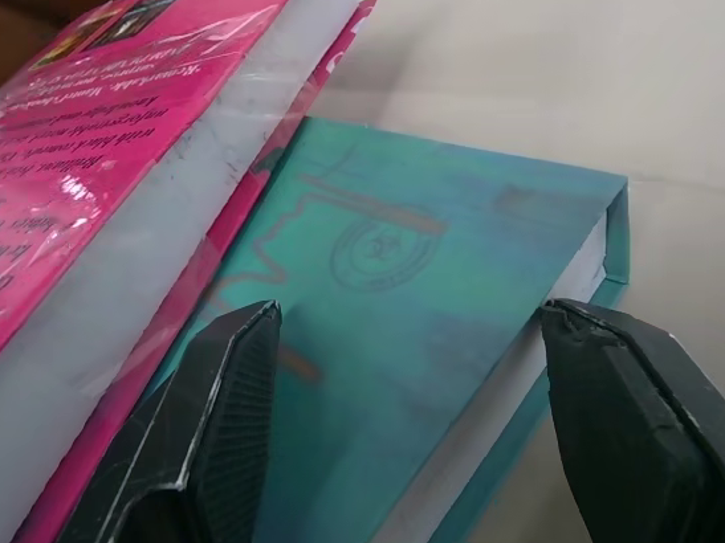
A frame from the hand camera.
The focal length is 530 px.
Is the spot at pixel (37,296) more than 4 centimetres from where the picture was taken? yes
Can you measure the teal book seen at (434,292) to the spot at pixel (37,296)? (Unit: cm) 7.1 centimetres
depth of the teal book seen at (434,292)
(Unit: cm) 10.0 centimetres
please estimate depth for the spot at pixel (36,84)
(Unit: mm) 204 millimetres
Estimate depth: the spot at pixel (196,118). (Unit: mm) 121 millimetres
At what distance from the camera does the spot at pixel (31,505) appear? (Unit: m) 0.094 metres
